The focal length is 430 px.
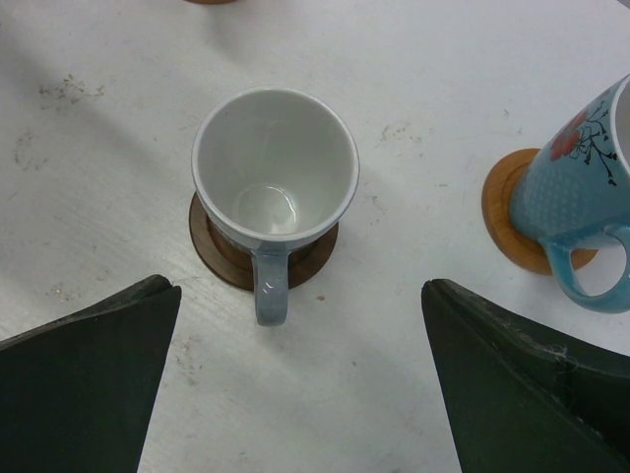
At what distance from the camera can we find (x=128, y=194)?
0.833ft

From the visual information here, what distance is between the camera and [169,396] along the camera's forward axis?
22.9 cm

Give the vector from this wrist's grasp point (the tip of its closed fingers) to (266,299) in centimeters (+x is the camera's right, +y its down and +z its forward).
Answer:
(-1.5, 0.9, 3.4)

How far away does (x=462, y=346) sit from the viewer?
0.383 feet

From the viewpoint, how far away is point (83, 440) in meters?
0.088

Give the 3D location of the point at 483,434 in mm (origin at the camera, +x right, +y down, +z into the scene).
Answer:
(41, 48, 103)

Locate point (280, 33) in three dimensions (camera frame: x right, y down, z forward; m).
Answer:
(-0.025, -0.145, 0.302)

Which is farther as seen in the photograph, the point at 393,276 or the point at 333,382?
the point at 393,276

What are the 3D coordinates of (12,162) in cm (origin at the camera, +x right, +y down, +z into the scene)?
(-17.9, -4.4, 24.7)

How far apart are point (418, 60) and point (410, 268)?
0.158 meters

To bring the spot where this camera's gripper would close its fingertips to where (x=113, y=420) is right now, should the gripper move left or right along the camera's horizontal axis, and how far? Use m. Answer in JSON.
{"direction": "left", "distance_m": 0.043}

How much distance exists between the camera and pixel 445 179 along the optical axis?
0.294m

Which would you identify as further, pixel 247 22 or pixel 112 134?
pixel 247 22

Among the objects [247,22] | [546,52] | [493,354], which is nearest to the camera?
[493,354]

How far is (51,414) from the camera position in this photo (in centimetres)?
7.7

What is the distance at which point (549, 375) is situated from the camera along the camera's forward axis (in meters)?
0.076

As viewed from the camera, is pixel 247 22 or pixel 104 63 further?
pixel 247 22

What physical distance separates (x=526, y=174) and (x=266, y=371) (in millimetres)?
197

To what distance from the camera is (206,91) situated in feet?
0.920

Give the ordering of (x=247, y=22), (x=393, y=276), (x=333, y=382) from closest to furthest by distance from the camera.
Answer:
(x=333, y=382) → (x=393, y=276) → (x=247, y=22)

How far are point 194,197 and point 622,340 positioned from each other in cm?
29.4

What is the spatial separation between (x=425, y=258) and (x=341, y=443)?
122mm

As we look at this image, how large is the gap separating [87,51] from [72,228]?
0.392 feet

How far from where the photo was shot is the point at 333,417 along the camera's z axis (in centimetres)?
24.1

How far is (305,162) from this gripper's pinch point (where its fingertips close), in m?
0.093

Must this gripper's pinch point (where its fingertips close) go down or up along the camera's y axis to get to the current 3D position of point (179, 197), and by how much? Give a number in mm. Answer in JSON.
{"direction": "up", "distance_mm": 42}
